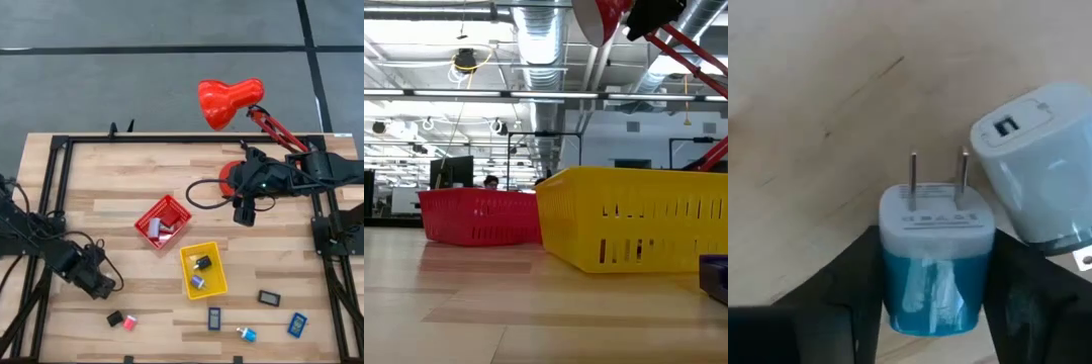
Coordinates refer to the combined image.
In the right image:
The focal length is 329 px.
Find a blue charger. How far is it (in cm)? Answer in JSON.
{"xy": [937, 265], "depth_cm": 8.2}
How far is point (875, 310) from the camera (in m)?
0.081
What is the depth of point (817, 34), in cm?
8.1
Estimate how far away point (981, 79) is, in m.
0.090
